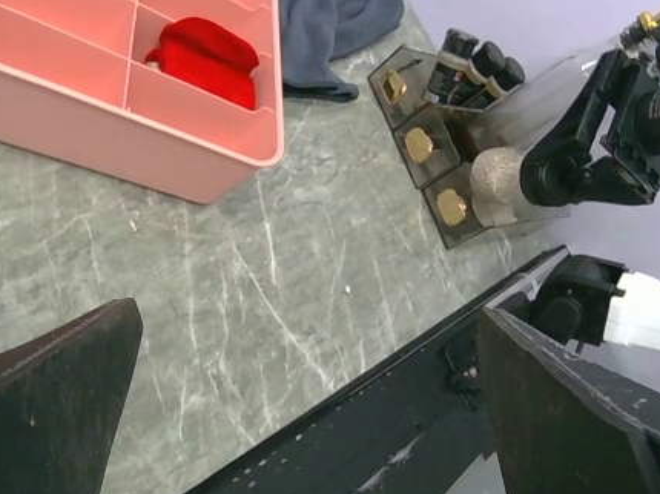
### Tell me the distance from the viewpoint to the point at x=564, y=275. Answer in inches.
22.5 inches

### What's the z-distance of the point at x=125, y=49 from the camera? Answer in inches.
17.0 inches

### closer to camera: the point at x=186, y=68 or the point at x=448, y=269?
the point at x=186, y=68

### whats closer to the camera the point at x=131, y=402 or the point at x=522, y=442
the point at x=522, y=442

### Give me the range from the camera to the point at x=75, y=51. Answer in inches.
16.0 inches

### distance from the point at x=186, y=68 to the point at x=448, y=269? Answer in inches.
14.4 inches

